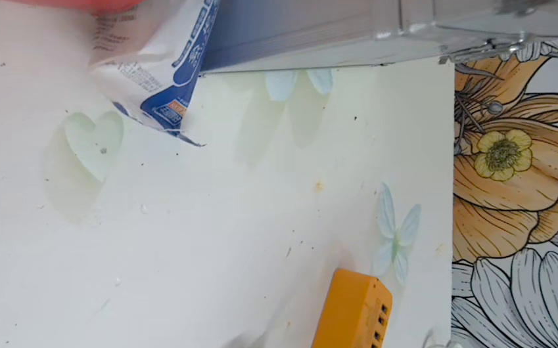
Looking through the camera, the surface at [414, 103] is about 523 mm away.
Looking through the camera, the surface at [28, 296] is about 176 mm away.
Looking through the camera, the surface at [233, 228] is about 292 mm away.
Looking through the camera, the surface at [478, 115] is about 652 mm away.
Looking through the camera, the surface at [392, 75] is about 474 mm away.
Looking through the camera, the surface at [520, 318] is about 653 mm away.
